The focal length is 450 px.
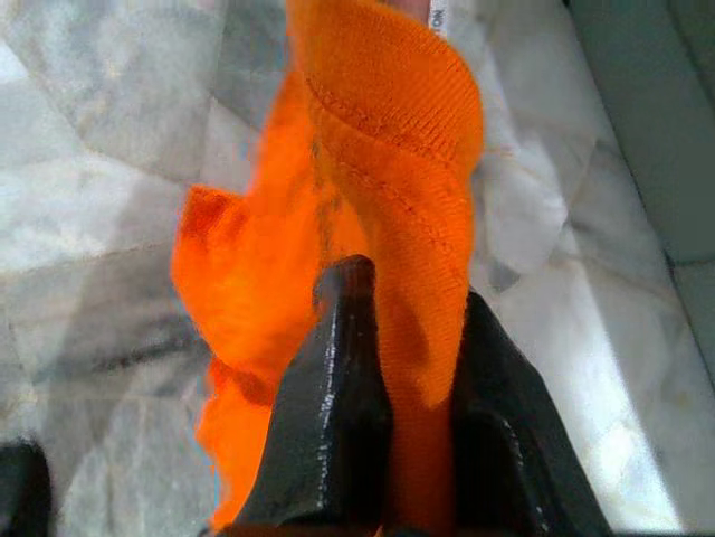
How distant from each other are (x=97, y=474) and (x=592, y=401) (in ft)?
2.461

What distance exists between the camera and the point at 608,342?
767mm

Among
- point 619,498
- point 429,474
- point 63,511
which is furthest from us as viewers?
point 619,498

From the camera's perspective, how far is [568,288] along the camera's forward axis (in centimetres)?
76.8

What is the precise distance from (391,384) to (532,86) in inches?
35.17

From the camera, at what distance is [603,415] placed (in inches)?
29.26

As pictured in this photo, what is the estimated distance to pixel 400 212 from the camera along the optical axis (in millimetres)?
62

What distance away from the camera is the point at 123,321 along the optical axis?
24.95 inches

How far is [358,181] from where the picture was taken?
66 millimetres

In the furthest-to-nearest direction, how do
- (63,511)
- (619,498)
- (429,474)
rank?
(619,498) → (63,511) → (429,474)

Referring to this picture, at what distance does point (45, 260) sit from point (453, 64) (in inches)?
28.71

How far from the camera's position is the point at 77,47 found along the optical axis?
0.687m

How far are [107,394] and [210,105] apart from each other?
1.464 ft

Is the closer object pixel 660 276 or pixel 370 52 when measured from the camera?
pixel 370 52

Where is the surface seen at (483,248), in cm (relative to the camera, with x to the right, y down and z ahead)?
(20.5, -2.6, 74.5)

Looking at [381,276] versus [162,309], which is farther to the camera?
[162,309]

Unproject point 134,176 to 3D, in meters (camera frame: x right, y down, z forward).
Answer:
(-0.333, -0.131, 0.668)

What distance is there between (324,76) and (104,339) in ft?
2.200

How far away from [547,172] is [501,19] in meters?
0.300

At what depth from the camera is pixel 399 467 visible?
0.194 feet

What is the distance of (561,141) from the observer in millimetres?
817

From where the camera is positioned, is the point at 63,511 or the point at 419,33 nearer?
the point at 419,33

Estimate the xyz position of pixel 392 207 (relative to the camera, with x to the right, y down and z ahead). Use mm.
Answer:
(5, -8, 62)
